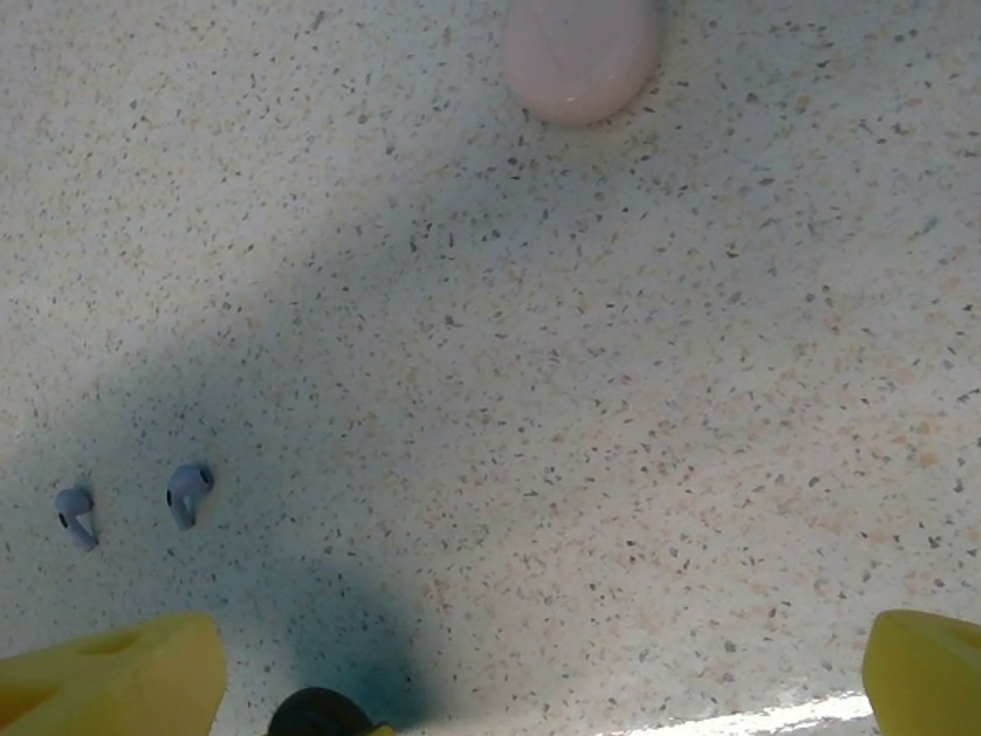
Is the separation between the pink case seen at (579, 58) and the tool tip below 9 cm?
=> No
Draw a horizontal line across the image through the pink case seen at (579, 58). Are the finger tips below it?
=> Yes
